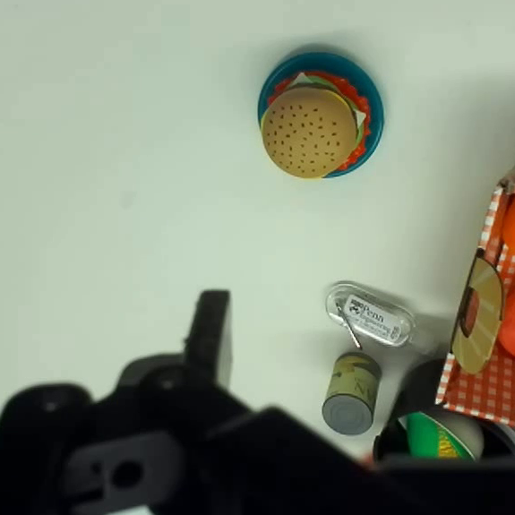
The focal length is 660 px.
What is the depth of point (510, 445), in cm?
49.8
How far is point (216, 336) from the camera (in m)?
0.132
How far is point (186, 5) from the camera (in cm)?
50.5
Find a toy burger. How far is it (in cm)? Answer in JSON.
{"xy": [321, 107], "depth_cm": 45.0}
